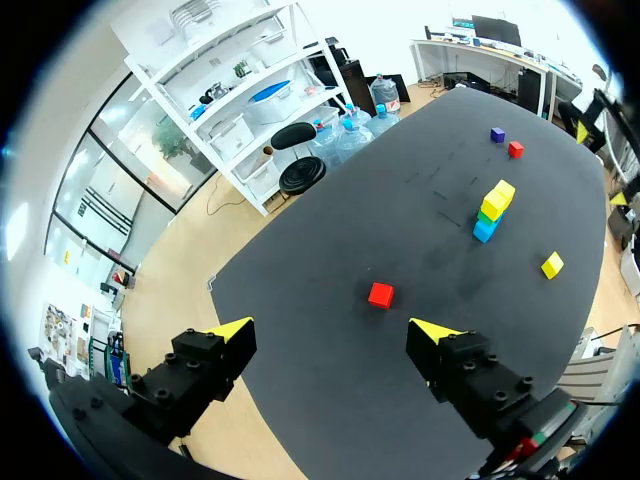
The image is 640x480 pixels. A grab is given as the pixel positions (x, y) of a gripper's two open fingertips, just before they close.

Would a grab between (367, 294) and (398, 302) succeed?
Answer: Yes

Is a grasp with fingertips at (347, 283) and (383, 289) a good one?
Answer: No

